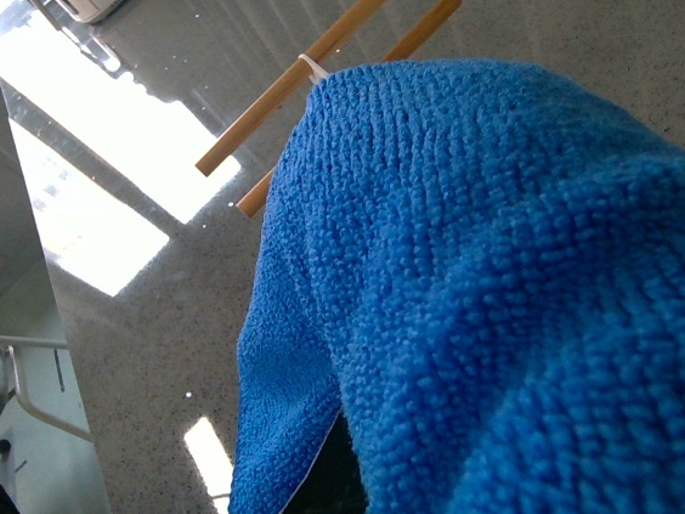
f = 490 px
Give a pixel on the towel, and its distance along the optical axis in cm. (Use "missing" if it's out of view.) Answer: (x=504, y=303), 5.8 centimeters
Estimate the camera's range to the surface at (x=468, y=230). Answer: about 6.3 centimeters
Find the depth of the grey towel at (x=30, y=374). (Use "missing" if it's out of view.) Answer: missing
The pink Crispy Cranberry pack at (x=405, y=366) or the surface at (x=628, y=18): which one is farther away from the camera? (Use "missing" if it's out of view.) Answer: missing
